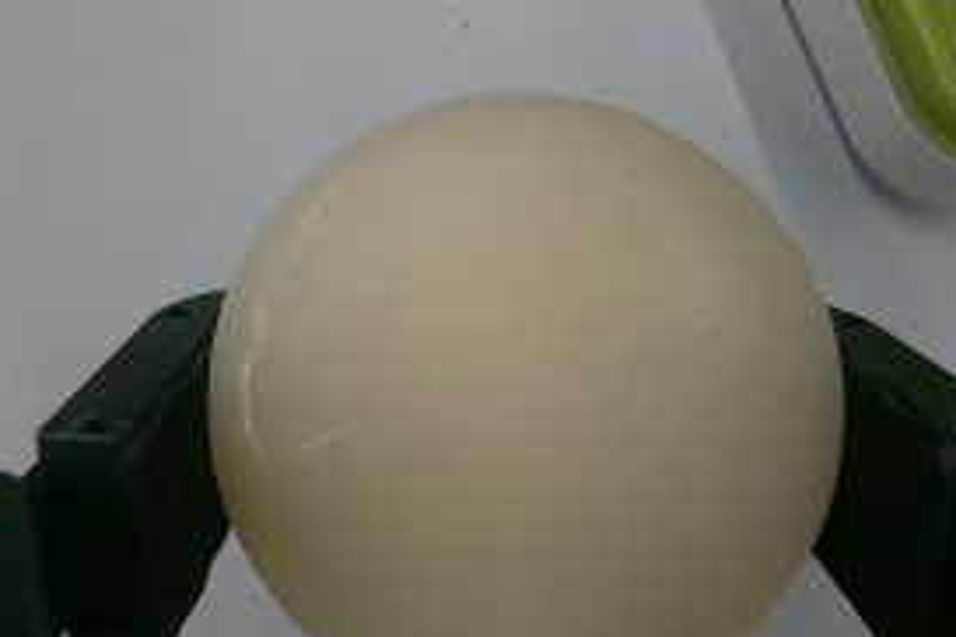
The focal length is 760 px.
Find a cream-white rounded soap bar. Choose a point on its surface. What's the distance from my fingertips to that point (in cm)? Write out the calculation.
Where the fingertips would meet: pixel (485, 338), depth ≈ 11.2 cm
Cream-white rounded soap bar: pixel (527, 365), depth ≈ 7.2 cm
Forward = object depth - fingertip depth = 7.2 - 11.2 = -4.0 cm
Right of the fingertips ≈ 0.1 cm
Down from the fingertips ≈ 0.0 cm
Total distance = √(forward² + right² + down²) = √((-4.0)² + 0.1² + 0.0²) = 4.0 cm
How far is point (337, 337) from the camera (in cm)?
7.4
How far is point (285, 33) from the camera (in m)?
0.172
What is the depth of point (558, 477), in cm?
7.1
